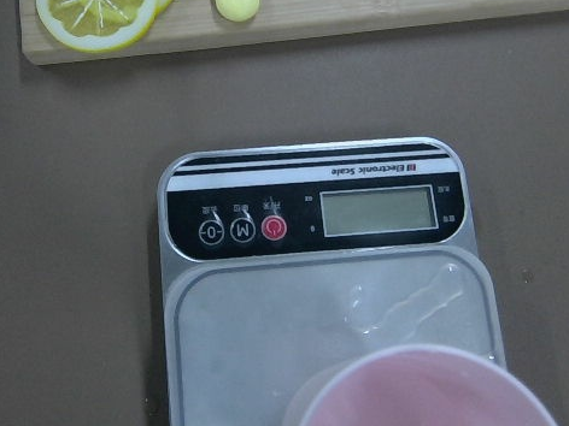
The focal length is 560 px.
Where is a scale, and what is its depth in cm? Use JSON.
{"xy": [311, 258], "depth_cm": 24.4}
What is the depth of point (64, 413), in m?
0.26
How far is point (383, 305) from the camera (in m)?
0.24
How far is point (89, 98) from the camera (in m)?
0.29
